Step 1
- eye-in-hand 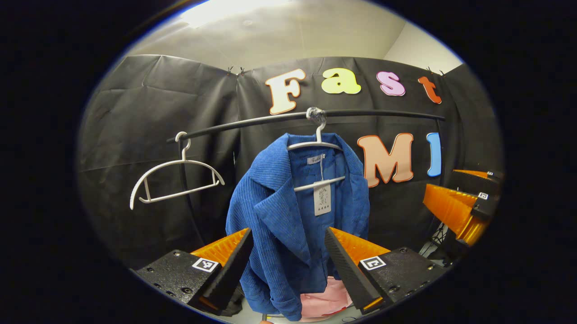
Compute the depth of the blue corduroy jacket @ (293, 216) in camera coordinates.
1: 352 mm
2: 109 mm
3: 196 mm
3
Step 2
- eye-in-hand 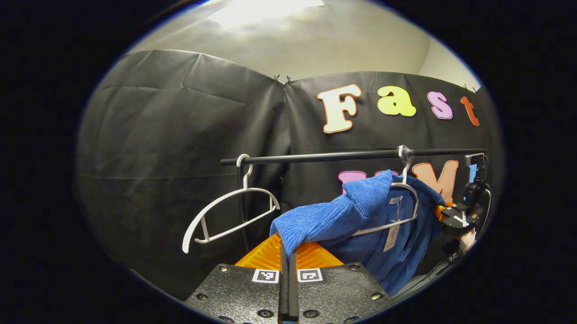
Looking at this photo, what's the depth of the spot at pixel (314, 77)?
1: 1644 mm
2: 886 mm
2
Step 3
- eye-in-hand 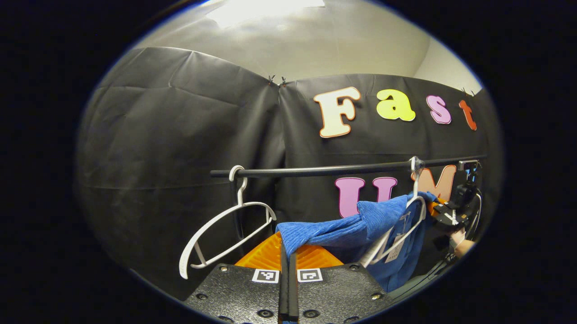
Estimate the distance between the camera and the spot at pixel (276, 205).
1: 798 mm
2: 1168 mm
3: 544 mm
1
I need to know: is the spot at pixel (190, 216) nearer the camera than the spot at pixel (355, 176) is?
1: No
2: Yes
2
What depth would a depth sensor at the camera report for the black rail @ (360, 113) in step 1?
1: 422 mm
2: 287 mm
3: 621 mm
2
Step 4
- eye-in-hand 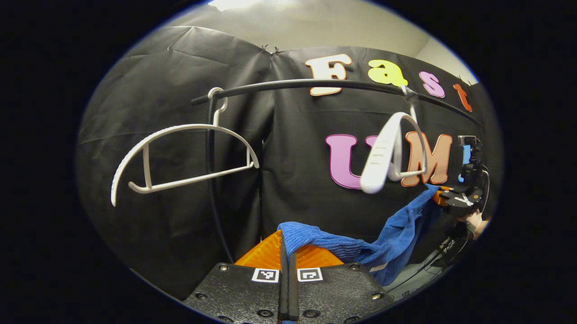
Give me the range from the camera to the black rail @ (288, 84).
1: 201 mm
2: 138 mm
1
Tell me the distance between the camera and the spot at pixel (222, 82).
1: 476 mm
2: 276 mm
1
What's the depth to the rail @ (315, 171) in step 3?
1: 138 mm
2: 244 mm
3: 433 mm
2
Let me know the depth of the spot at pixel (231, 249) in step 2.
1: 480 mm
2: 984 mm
1
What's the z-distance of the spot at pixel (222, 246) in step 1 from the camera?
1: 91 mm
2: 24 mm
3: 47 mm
1
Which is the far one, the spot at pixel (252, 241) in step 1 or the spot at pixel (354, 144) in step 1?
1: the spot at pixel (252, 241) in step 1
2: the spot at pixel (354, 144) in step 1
2
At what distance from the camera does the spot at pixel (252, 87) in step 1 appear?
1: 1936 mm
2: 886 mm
2
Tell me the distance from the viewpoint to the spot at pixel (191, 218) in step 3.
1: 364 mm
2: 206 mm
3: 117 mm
1
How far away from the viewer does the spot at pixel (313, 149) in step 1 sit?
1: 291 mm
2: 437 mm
1
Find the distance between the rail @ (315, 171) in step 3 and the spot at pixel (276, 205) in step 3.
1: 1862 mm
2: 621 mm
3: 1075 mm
2
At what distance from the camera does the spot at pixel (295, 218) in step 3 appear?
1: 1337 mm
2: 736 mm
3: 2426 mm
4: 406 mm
2
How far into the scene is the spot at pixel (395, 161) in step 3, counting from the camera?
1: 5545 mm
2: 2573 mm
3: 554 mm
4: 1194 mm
3
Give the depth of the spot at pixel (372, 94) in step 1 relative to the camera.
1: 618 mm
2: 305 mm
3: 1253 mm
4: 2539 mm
1
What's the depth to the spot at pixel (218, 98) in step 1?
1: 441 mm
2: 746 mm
2
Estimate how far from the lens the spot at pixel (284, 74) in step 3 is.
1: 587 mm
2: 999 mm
2
